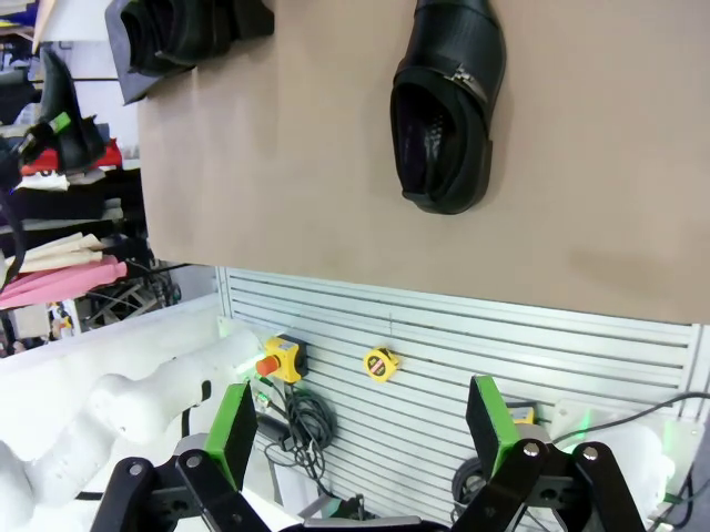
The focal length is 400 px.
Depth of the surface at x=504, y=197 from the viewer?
15.4 in or so.
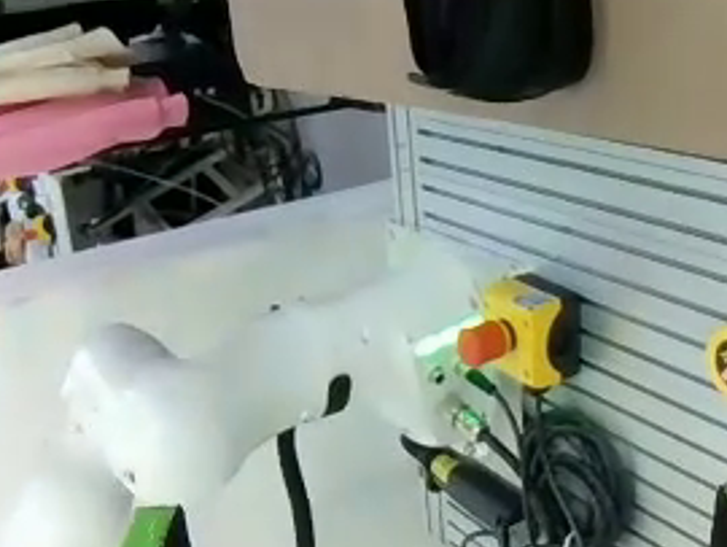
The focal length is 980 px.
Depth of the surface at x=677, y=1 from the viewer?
19.2 in or so.
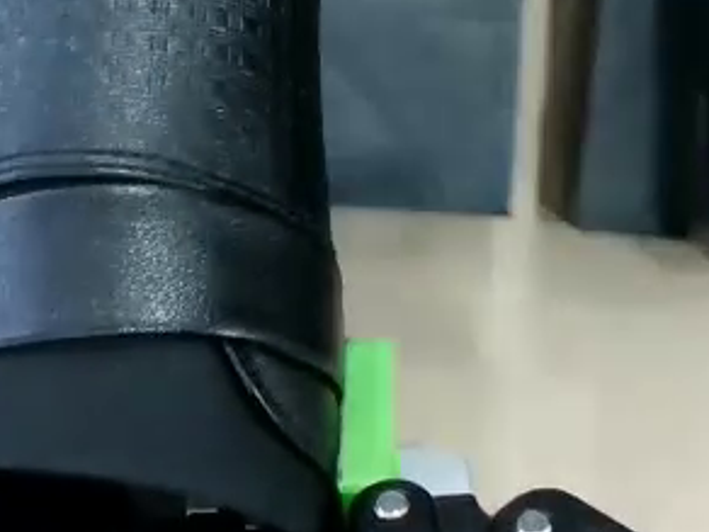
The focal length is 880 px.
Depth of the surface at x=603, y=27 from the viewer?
12.6 in or so.
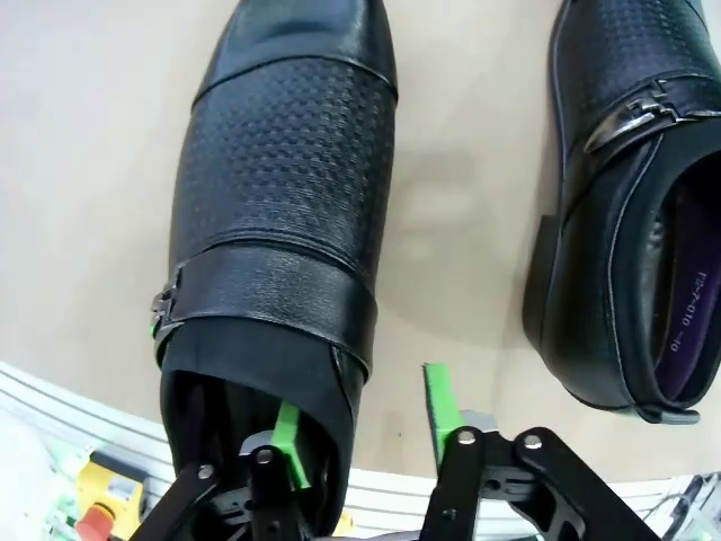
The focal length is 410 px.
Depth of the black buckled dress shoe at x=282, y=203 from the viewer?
4.8 in or so.
